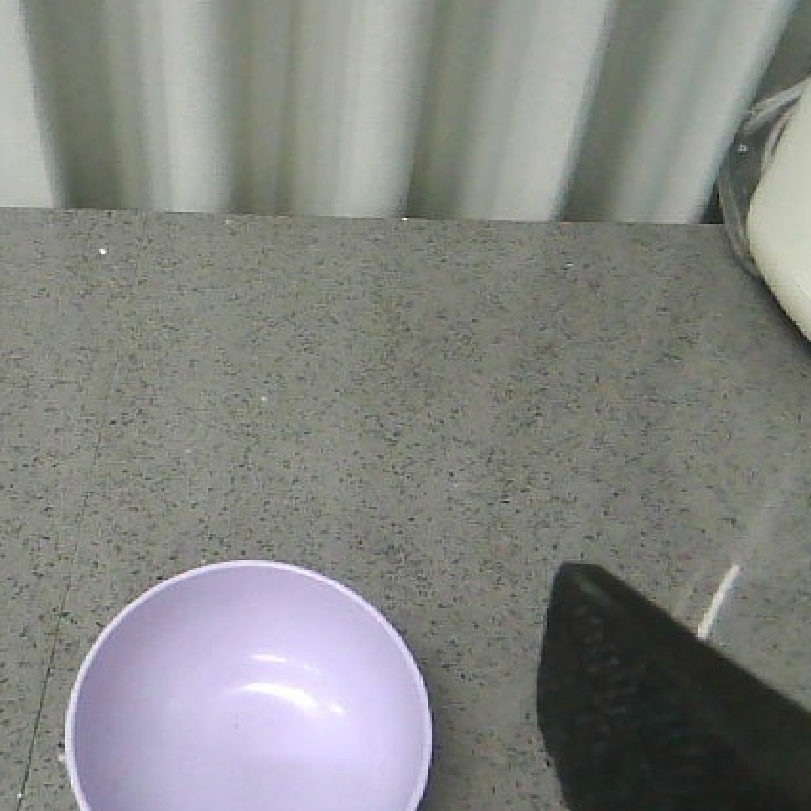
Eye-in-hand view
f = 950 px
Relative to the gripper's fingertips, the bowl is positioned 0.7 cm to the left, 19.5 cm down and 22.3 cm forward.
